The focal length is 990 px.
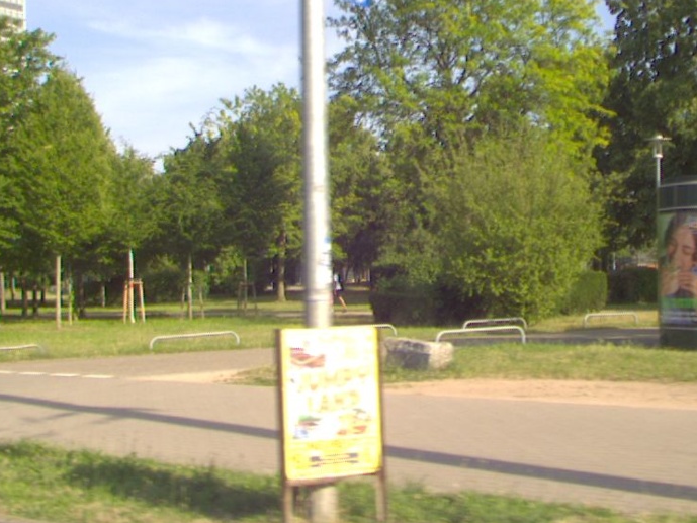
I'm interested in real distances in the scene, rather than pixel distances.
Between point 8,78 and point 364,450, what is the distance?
91.1ft

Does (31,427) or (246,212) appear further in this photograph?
(246,212)

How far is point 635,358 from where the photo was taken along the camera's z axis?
47.9 ft

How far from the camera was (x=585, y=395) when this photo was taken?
11194mm

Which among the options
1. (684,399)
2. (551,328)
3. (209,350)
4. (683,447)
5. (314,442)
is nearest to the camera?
(314,442)

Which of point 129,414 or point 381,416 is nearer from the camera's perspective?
point 381,416

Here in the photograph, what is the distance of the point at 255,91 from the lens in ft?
177

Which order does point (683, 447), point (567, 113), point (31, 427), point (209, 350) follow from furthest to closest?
point (567, 113), point (209, 350), point (31, 427), point (683, 447)

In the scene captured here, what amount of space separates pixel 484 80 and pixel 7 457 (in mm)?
22900

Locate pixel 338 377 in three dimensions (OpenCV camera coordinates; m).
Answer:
(-0.06, 0.67, 5.93)

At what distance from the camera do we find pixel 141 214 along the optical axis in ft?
119

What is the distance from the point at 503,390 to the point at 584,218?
14562 millimetres

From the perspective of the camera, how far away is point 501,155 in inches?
1051

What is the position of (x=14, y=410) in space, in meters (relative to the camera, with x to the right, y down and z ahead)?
(-3.83, 1.64, 11.35)

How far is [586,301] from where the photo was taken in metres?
30.6

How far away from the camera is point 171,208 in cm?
3492

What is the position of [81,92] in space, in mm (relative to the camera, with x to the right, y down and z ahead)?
(-8117, -4912, 30302)

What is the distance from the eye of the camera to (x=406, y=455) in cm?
811

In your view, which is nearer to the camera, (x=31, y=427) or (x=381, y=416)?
(x=381, y=416)

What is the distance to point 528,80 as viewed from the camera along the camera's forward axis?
31.8m

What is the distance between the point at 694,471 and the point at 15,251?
87.4 ft

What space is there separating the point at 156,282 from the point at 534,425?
55258 millimetres

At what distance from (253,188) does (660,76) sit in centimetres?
1942
